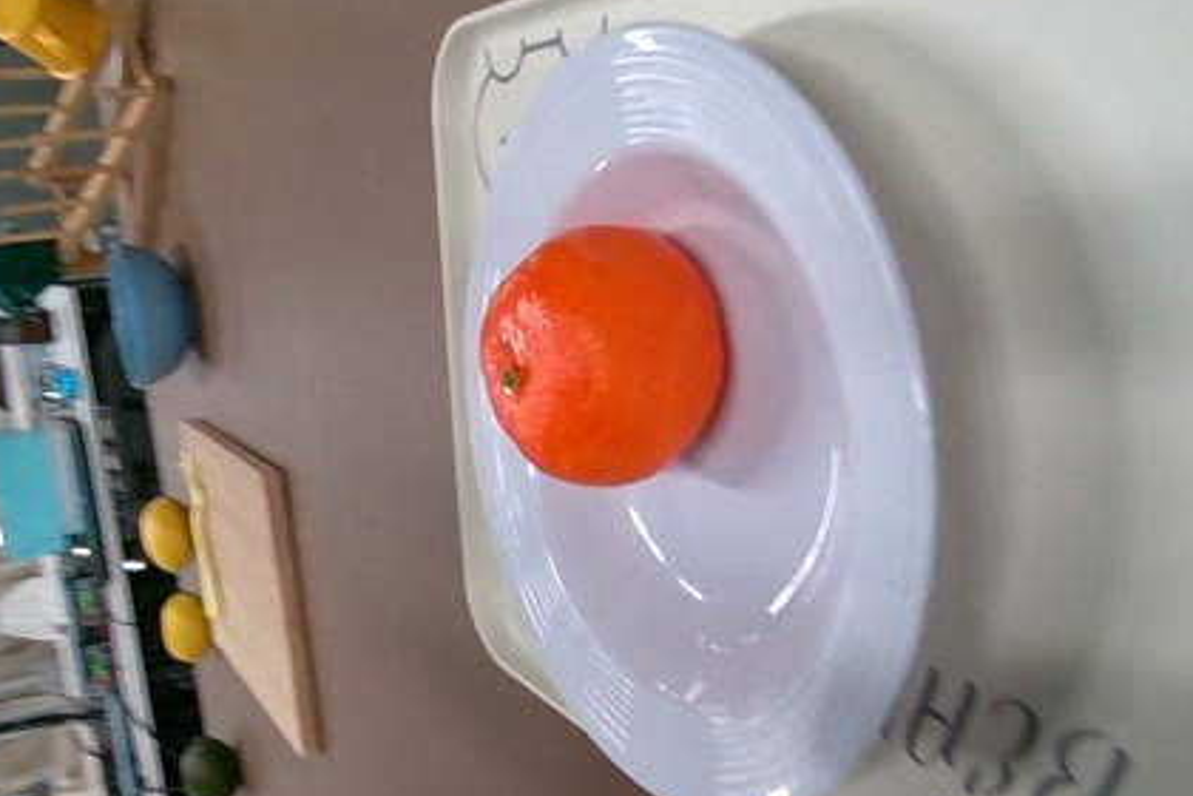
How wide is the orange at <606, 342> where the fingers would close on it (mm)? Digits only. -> 71
